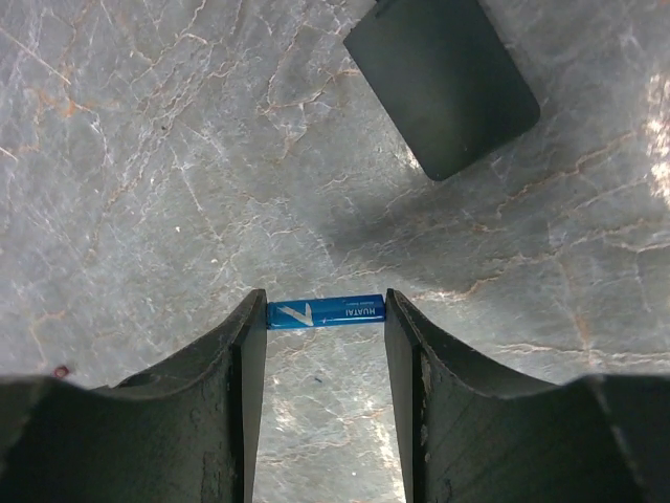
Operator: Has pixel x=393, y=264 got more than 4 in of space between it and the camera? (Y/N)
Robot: Y.
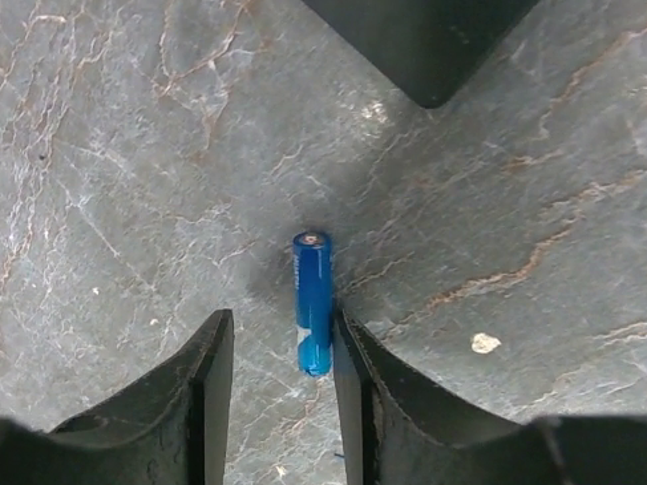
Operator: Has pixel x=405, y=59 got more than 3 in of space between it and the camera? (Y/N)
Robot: Y.
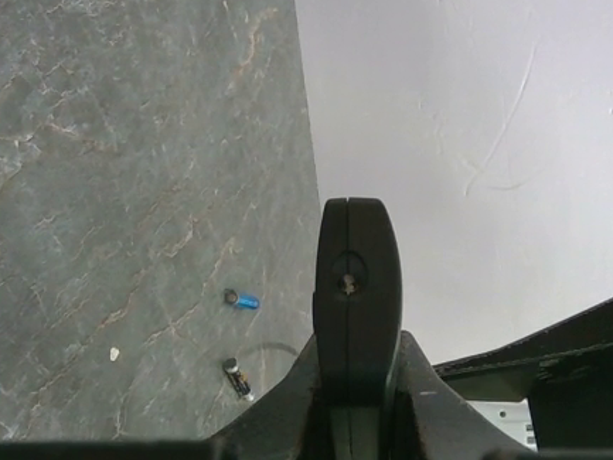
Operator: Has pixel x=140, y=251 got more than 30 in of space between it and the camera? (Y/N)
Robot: N.
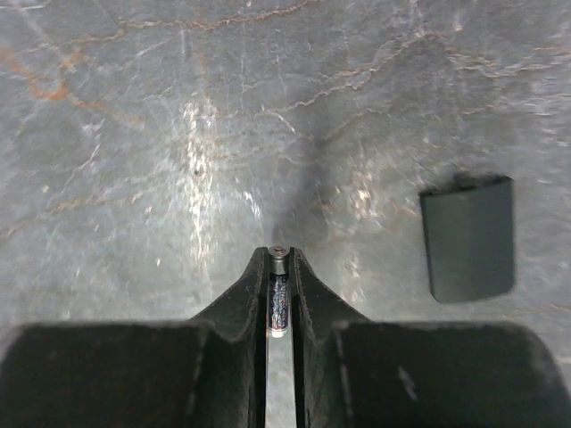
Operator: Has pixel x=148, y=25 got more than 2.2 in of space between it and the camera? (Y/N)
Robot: Y.
